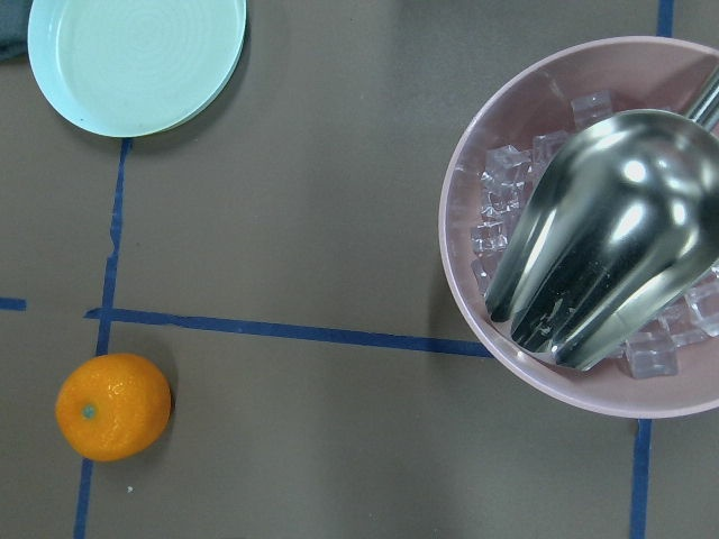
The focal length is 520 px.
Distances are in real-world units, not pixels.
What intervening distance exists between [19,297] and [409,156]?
1.109 ft

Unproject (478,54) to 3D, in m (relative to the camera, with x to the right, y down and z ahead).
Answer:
(0.087, -0.159, 0.387)

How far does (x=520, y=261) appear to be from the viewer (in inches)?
11.62

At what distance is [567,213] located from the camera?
28.5 centimetres

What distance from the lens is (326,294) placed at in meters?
0.391

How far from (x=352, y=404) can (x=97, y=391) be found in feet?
0.579

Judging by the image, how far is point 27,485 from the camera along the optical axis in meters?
0.414

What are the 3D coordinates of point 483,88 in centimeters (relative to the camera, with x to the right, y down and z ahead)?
(9.1, -13.3, 38.5)

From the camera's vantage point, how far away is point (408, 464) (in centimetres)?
37.2

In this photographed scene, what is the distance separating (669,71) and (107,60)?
41.4 cm

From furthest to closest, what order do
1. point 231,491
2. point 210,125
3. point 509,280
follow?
1. point 210,125
2. point 231,491
3. point 509,280

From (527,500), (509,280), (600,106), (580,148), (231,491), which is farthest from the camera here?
(231,491)

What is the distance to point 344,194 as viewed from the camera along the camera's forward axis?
1.294 ft

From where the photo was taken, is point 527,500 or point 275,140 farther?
point 275,140

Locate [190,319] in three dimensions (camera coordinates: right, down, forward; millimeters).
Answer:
(-133, 40, 405)

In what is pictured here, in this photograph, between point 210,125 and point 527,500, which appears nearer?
point 527,500

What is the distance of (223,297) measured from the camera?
1.319 feet

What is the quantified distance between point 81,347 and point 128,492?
0.120 metres

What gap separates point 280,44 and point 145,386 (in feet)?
0.915

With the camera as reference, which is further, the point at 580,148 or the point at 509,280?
the point at 509,280

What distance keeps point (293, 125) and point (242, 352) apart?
0.590 ft

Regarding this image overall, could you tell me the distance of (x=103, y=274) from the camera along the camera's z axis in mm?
418

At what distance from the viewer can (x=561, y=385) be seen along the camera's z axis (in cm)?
28.8
